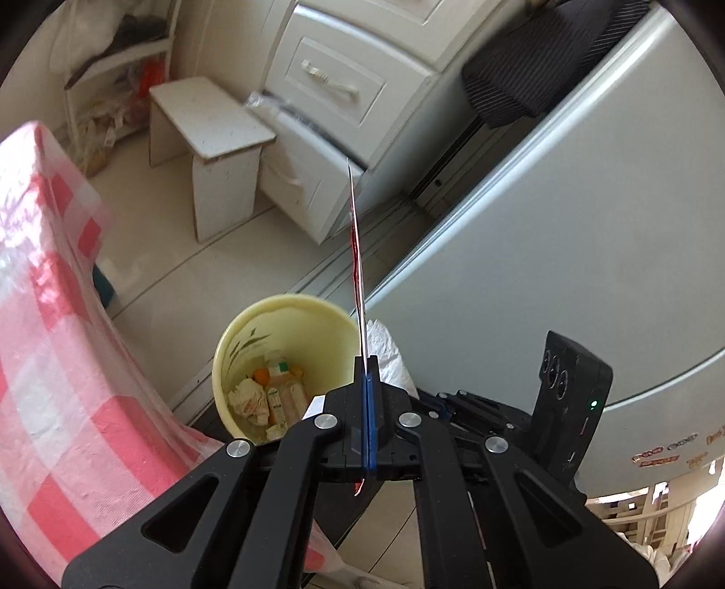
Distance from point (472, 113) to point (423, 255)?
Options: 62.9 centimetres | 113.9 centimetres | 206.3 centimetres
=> 62.9 centimetres
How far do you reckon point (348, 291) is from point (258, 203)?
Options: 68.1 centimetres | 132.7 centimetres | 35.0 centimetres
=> 35.0 centimetres
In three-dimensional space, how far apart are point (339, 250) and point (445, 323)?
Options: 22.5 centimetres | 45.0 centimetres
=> 45.0 centimetres
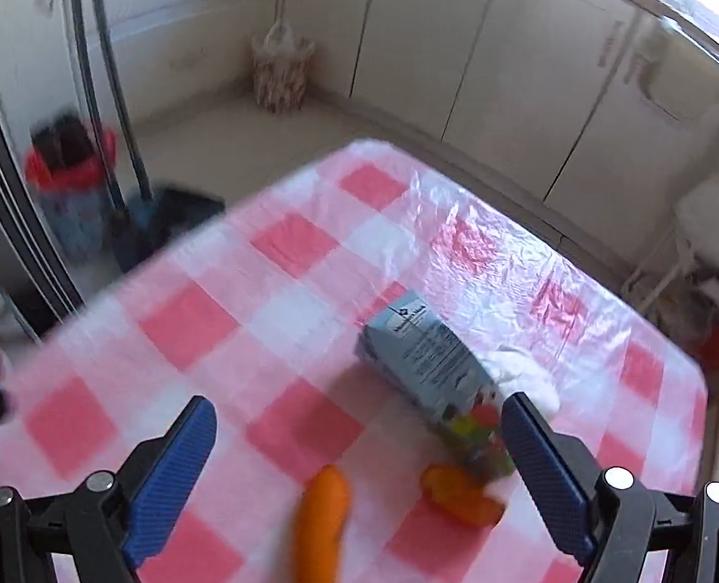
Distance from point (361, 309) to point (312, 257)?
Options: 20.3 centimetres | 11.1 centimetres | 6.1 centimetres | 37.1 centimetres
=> 6.1 centimetres
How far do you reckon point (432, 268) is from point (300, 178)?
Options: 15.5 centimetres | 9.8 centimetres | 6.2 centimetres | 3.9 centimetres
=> 15.5 centimetres
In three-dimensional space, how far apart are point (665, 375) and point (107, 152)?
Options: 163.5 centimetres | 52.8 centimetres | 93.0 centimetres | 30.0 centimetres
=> 93.0 centimetres
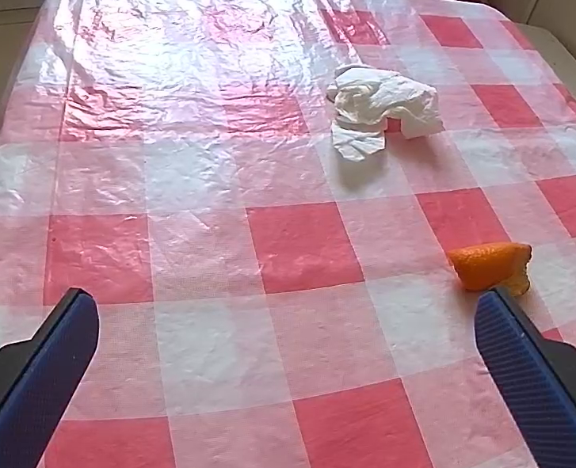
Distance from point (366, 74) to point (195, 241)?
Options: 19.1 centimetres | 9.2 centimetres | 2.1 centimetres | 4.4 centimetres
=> 19.1 centimetres
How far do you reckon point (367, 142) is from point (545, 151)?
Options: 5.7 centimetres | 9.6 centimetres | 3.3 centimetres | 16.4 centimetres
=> 16.4 centimetres
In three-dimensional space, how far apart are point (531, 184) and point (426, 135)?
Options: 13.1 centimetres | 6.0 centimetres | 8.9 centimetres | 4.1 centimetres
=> 8.9 centimetres
